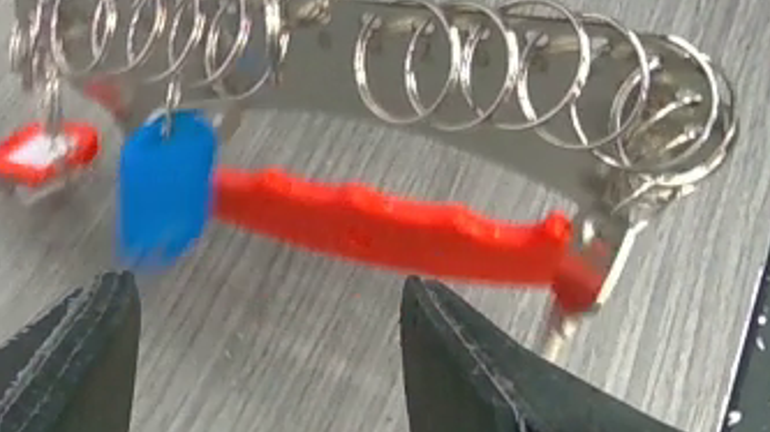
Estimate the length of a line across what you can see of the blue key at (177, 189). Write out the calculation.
Real size: about 2.2 cm
Endpoints: (119, 189), (211, 189)
Size in pixels = 211 - 119 = 92 px
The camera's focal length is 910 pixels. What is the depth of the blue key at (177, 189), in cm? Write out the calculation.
Distance from the camera = focal length * real size / size in pixels = 910 * 2.2 / 92 = 21.8 cm
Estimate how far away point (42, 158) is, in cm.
25.0
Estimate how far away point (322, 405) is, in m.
0.234
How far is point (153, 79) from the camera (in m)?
0.186
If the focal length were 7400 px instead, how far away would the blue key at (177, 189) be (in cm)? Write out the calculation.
Distance from the camera = focal length * real size / size in pixels = 7400 * 2.2 / 92 = 177.0 cm
